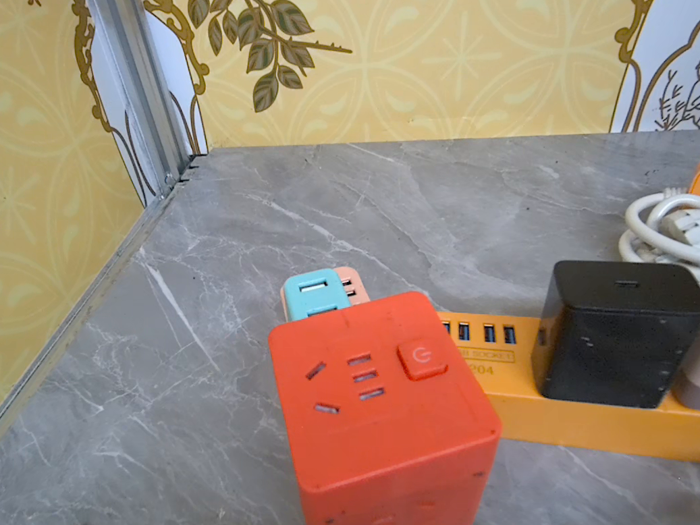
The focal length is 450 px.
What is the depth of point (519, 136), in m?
0.460
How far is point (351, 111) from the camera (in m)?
0.478
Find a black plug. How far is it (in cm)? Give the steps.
Position in the image: (617, 334)
Endpoints: (619, 405), (631, 262)
Apparent span = sqrt((631 - 619)^2 + (405 - 262)^2) = 144 px
True span ≈ 5.6 cm
Depth = focal length * true span / apparent span = 450 * 5.6 / 144 = 17.5 cm
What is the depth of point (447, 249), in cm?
33.0
